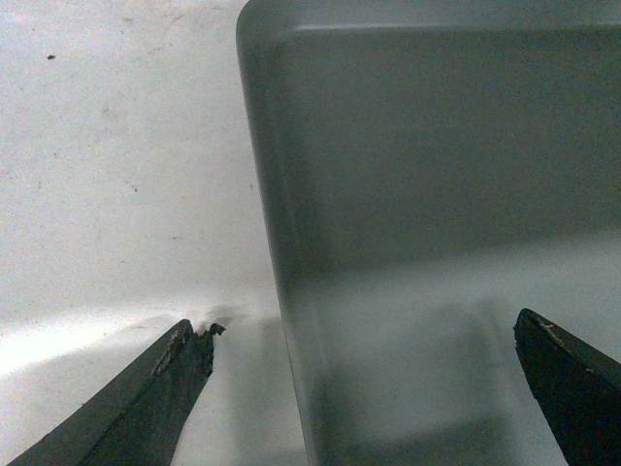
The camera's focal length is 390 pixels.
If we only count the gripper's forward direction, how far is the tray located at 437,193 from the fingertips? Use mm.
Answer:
The tray located at 437,193: 52 mm.
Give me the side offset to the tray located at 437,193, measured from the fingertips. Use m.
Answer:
0.035 m to the right, approximately.
